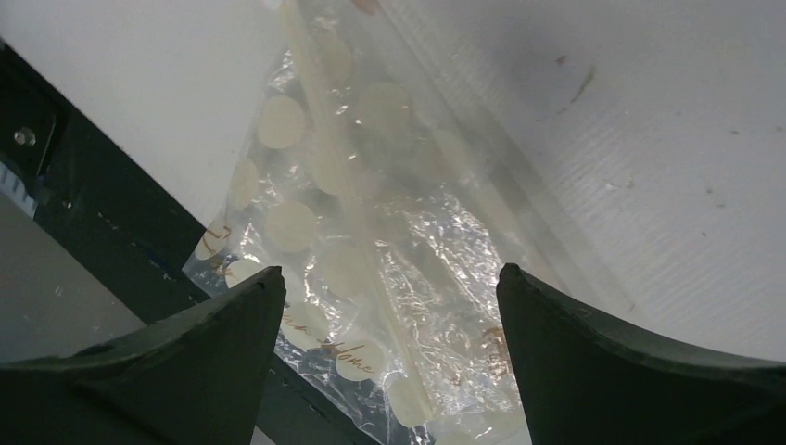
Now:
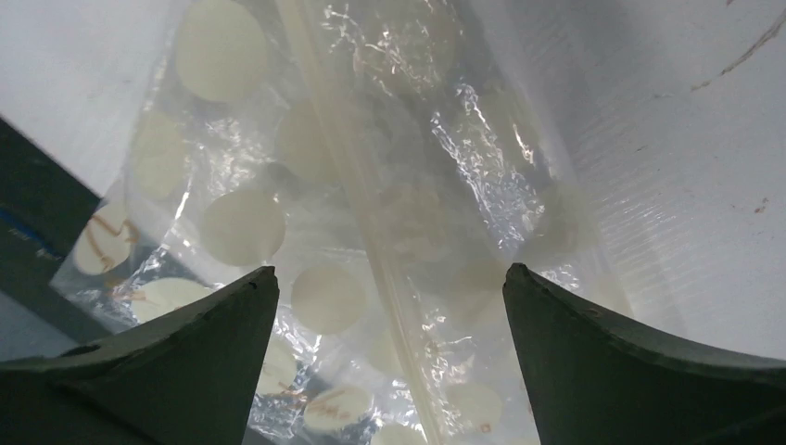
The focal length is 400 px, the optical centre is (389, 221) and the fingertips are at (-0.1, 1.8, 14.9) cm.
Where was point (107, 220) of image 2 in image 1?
[213, 231]
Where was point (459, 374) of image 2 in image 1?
[437, 342]
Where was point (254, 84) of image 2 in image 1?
[298, 138]
